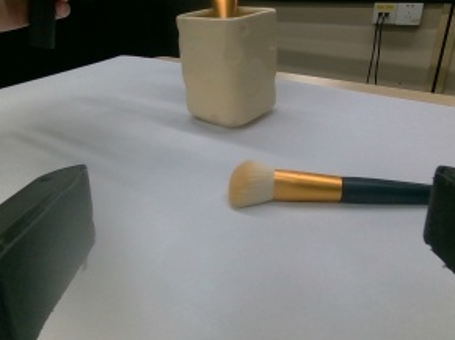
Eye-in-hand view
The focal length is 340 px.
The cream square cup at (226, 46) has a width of 95 millimeters.
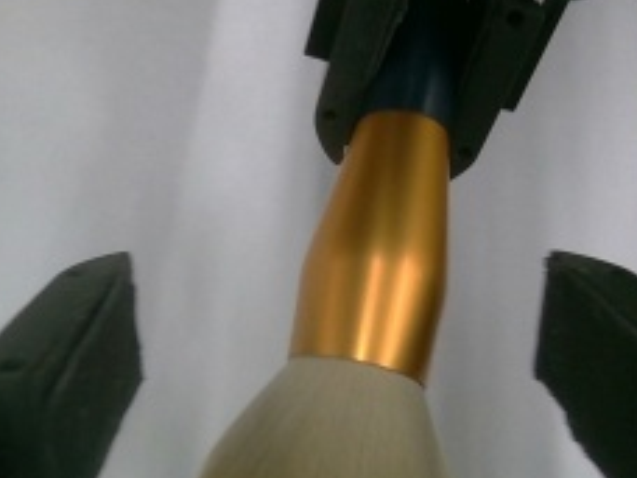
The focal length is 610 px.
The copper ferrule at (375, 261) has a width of 21 millimeters.
